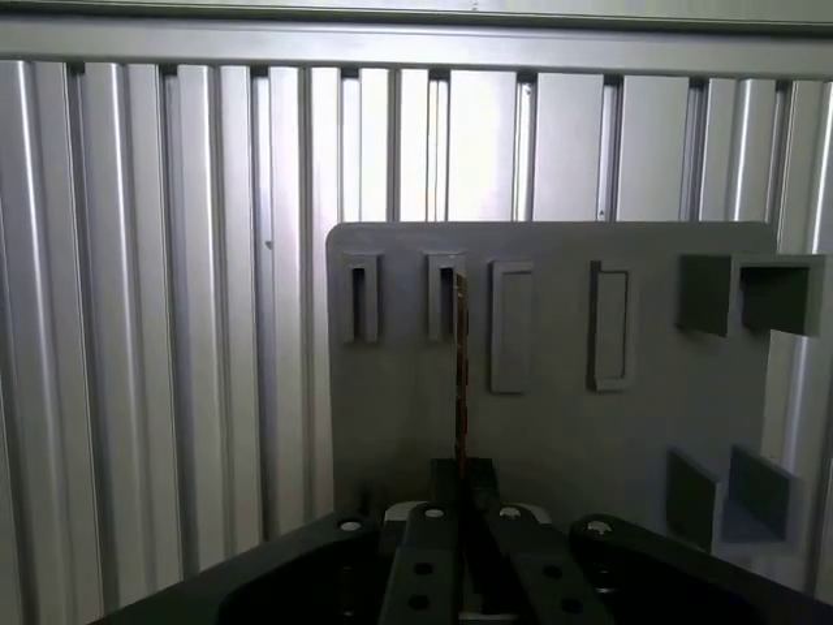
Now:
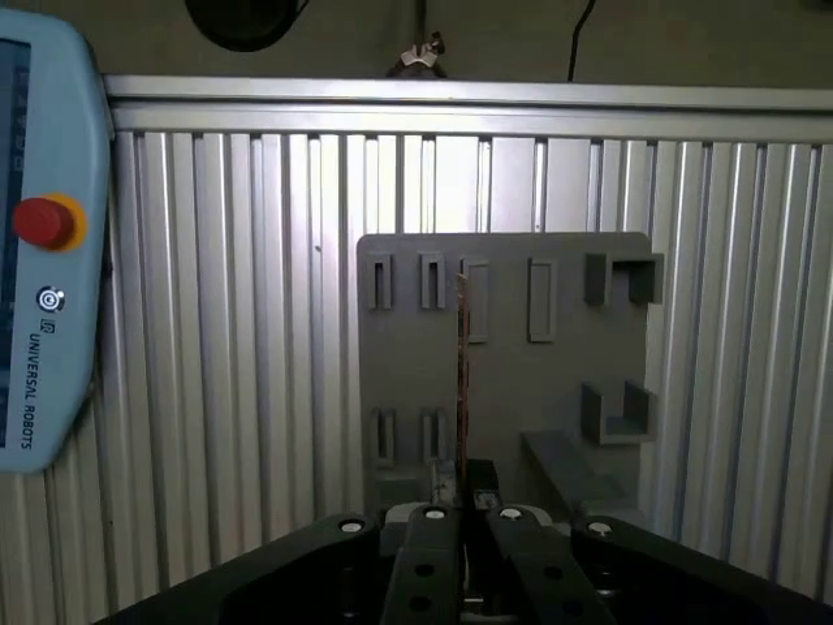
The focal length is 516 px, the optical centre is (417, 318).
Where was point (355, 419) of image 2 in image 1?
[326, 503]
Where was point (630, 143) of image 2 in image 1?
[750, 84]
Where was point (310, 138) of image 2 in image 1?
[254, 72]
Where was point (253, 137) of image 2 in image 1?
[166, 72]
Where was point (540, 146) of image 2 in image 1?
[611, 89]
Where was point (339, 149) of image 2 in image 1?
[299, 88]
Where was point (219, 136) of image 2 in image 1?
[110, 67]
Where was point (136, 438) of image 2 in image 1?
out of view
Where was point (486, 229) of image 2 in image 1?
[525, 214]
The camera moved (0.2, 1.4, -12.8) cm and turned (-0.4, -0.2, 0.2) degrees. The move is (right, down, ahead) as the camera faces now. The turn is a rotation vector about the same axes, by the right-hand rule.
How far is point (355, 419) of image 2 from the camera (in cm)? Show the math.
Match in image 1: (326, 503)
Lens distortion: small
With the camera's turn undone = (326, 503) rotated by (0.4, 0.2, -0.2) degrees = (329, 499)
Parallax in y = 499 - 419 = 80 px
Pixels from centre = 499 - 318 = 181 px
Depth = (focal length × move down - pixels from centre × move ahead) / parallax = (516 × 1.4 - 181 × (-12.8)) / 80 = (722.4 - (-2316.8)) / 80 = 3039.2 / 80 = 38.0 cm
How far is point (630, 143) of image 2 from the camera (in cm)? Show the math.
Match in image 1: (750, 84)
Lens distortion: small
With the camera's turn undone = (750, 84) rotated by (0.4, 0.2, -0.2) degrees = (753, 78)
Parallax in x = 753 - 630 = 123 px
Pixels from centre = 753 - 417 = 336 px
Depth = (focal length × move right - pixels from centre × move ahead) / parallax = (516 × 0.2 - 336 × (-12.8)) / 123 = (103.2 - (-4300.8)) / 123 = 4404 / 123 = 35.8 cm
